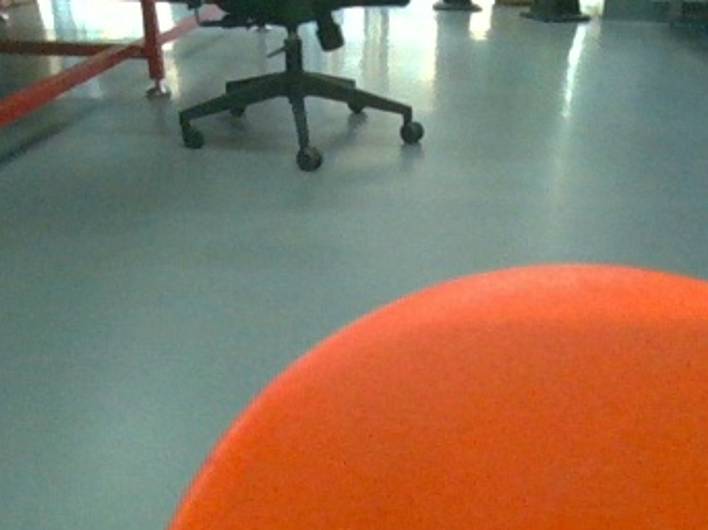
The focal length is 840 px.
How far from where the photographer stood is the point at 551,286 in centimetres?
9.6

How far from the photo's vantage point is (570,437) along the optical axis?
76 millimetres

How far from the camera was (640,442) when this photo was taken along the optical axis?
75mm

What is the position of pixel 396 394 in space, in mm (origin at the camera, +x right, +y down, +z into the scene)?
(4, 13, 84)

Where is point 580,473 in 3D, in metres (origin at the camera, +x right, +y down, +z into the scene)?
(0.020, 0.019, 0.073)

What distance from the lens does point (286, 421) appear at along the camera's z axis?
83 mm

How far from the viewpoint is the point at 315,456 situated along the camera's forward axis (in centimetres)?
7.9

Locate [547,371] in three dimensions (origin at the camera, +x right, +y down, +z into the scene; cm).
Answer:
(2.0, 1.1, 8.3)

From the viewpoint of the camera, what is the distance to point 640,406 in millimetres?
78

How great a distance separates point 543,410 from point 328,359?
0.025 m

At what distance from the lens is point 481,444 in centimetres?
7.7

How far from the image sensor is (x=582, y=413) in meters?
0.079

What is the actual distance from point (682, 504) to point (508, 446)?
0.016 m

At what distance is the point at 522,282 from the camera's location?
0.327ft
